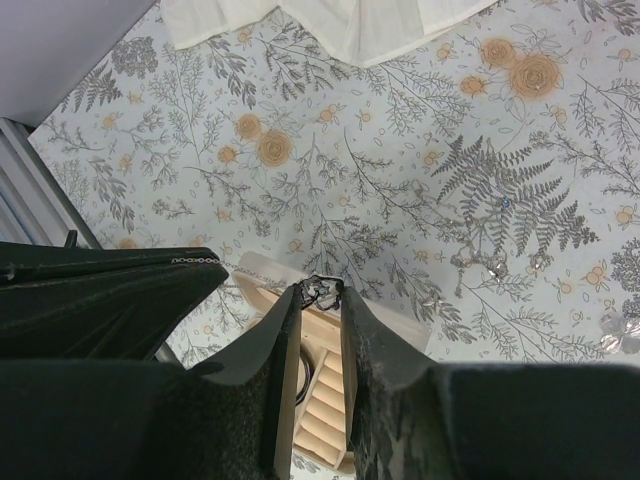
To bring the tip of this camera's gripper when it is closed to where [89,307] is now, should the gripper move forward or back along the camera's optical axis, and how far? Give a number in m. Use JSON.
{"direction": "back", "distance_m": 0.022}

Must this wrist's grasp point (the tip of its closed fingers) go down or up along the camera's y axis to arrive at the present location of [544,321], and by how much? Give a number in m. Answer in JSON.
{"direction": "down", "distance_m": 0.052}

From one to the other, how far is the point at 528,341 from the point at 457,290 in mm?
77

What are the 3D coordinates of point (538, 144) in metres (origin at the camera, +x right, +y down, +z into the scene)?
(0.201, -0.094, 0.363)

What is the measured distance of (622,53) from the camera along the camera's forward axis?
1.156ft

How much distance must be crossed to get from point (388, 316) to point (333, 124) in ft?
0.734

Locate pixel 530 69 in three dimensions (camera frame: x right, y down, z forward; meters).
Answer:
(0.197, -0.167, 0.369)

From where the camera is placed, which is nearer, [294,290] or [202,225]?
[294,290]

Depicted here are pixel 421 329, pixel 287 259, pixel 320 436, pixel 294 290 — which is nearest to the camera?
pixel 294 290

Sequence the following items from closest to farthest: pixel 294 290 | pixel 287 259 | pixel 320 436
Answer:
pixel 294 290 → pixel 320 436 → pixel 287 259

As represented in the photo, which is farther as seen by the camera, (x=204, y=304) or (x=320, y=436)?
(x=204, y=304)

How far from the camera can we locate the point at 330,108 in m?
0.410

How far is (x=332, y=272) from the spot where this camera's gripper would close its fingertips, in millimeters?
250

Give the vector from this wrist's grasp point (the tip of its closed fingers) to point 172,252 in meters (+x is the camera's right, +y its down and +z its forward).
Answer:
(-0.059, -0.015, 0.006)

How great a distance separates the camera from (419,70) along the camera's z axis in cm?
39.2

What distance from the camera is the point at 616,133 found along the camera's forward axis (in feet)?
1.147

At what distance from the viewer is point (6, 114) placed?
510 mm

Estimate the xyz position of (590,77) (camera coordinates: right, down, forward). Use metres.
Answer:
(0.246, -0.154, 0.357)

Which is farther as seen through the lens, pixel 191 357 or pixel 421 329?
pixel 191 357

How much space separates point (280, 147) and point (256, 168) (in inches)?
1.36

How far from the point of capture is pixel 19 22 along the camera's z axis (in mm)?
440

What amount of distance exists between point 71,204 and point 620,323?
602 millimetres

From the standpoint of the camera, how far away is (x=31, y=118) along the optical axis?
531 millimetres

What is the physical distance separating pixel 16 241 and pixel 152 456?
0.590 m

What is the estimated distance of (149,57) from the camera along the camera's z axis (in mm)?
463

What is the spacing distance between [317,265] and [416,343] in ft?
0.521

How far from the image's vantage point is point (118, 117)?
18.44 inches
